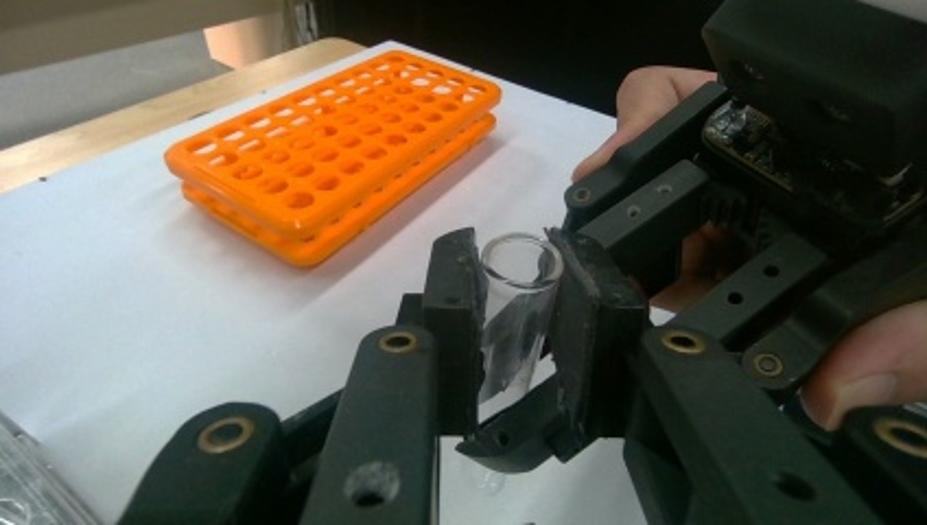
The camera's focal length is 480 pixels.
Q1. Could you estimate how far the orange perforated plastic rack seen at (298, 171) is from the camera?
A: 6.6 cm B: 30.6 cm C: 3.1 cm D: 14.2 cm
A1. B

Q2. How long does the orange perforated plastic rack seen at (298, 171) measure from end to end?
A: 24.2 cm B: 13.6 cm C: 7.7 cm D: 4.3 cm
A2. A

